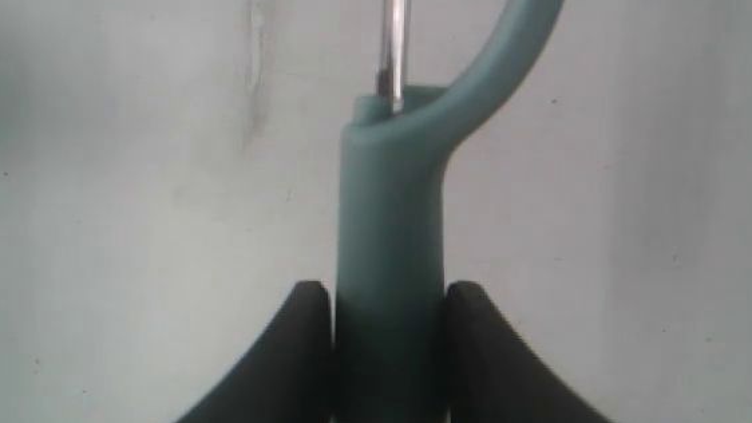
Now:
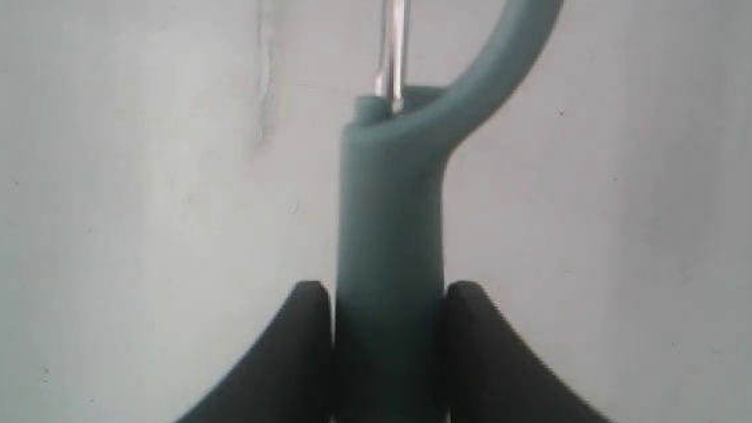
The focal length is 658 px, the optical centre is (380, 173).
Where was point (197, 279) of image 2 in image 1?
[188, 270]
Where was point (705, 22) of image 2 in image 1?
[700, 9]
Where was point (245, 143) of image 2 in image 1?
[236, 134]
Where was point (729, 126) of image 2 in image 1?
[723, 114]
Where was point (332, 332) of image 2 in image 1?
on the gripper
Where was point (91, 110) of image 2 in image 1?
[80, 100]
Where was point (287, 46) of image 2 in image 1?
[277, 34]
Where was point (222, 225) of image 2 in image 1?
[214, 216]
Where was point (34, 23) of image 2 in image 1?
[21, 12]
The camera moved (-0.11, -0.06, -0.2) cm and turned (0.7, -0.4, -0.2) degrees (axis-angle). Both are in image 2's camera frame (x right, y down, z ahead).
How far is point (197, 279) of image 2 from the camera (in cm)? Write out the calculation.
Match in image 1: (188, 270)
Lens distortion: small
Corrected for the turn = (188, 270) rotated by (-0.7, 0.4, 0.2) degrees = (192, 277)
Shift in x = 192 - 197 = -5 px, too small to triangulate
Depth ~ 25.2 cm
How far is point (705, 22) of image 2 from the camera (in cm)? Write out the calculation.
Match in image 1: (700, 9)
Lens distortion: small
Corrected for the turn = (700, 9) rotated by (-0.7, 0.4, 0.2) degrees = (705, 18)
Shift in y = 18 - 22 = -4 px, too small to triangulate
Depth ~ 21.6 cm
